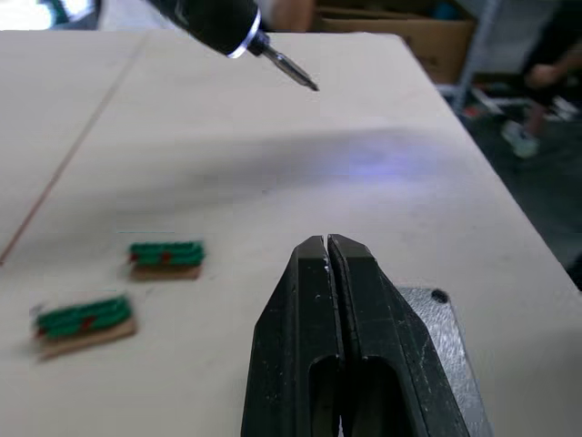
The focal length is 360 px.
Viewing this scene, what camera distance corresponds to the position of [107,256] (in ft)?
0.800

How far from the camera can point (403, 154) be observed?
13.43 inches

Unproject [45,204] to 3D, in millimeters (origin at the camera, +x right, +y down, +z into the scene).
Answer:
(-195, -11, 276)

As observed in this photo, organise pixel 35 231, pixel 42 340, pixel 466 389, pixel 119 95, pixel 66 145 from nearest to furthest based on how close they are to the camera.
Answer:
pixel 466 389
pixel 42 340
pixel 35 231
pixel 66 145
pixel 119 95

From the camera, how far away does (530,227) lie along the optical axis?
0.279 m

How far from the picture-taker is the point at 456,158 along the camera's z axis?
1.111 feet

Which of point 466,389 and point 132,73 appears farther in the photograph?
point 132,73

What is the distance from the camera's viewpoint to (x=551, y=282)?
0.242 metres

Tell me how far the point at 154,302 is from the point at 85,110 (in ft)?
0.897

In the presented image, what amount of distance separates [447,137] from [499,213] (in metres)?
0.111

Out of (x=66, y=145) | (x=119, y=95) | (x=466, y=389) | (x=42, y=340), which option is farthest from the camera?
(x=119, y=95)

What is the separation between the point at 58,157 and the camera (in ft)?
1.046

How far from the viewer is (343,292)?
7.0cm

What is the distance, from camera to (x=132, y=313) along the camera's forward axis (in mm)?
209

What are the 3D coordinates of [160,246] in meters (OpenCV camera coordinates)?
(-0.086, 0.018, 0.231)

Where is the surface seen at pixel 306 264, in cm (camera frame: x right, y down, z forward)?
(0.3, 1.0, 7.6)

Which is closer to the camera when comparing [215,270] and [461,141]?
[215,270]

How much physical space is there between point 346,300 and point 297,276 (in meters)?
0.011

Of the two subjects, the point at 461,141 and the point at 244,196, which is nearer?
the point at 244,196

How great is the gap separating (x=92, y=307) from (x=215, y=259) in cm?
7.9

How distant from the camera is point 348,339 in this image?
2.45 inches

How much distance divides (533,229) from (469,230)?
52mm
